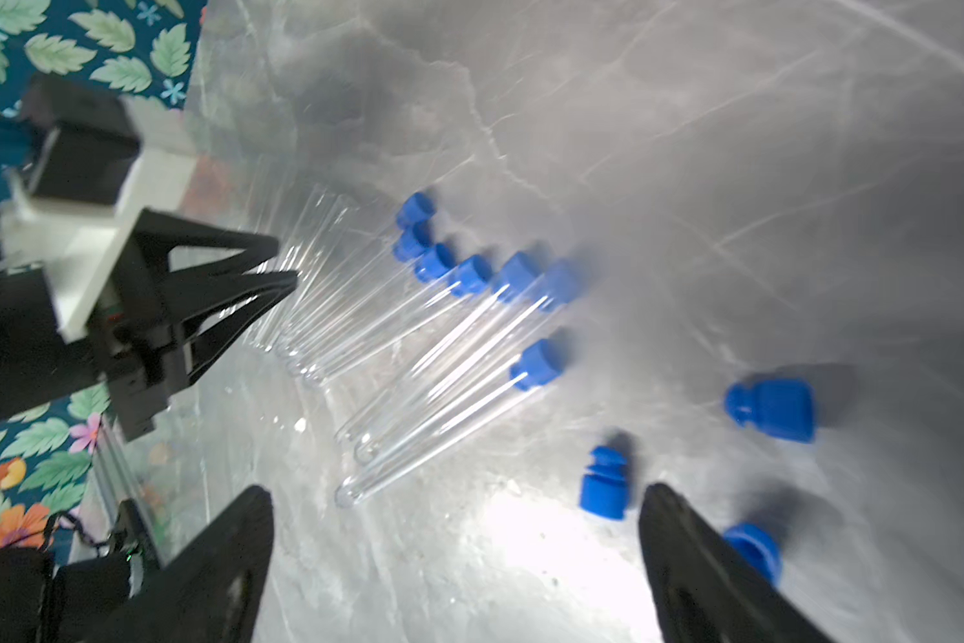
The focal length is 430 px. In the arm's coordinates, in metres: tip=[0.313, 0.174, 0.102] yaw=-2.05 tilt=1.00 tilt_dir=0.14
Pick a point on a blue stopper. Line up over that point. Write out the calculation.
Blue stopper: at (770, 404)
Spot straight below the gripper: (601, 471)
Offset right in the image: about 0.052 m
Offset up in the image: about 0.021 m
Image right, in the arm's axes = (cos(yaw), sin(yaw)) = (cos(-2.05), sin(-2.05)) = (-0.461, -0.887)
Image up, in the arm's axes = (-sin(yaw), cos(yaw)) = (0.887, -0.461)
Move = offset right * image right + offset up * image up = 0.052 * (-0.461, -0.887) + 0.021 * (0.887, -0.461) = (-0.005, -0.056) m
New position = tip + move = (0.313, 0.174) + (-0.005, -0.056) = (0.308, 0.118) m
Length of the move = sqrt((-0.005)^2 + (-0.056)^2) = 0.056 m
Lined up already (within 0.02 m)? 0.056 >= 0.02, so no
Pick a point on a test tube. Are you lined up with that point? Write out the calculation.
Test tube: at (516, 380)
Spot straight below the gripper: (601, 471)
Offset right in the image: about -0.032 m
Offset up in the image: about 0.029 m
Image right, in the arm's axes = (cos(yaw), sin(yaw)) = (cos(-2.05), sin(-2.05)) = (-0.461, -0.887)
Image up, in the arm's axes = (-sin(yaw), cos(yaw)) = (0.887, -0.461)
Move = offset right * image right + offset up * image up = -0.032 * (-0.461, -0.887) + 0.029 * (0.887, -0.461) = (0.040, 0.015) m
New position = tip + move = (0.313, 0.174) + (0.040, 0.015) = (0.353, 0.189) m
Length of the move = sqrt(0.040^2 + 0.015^2) = 0.043 m
Lined up (within 0.02 m)? 0.043 >= 0.02, so no
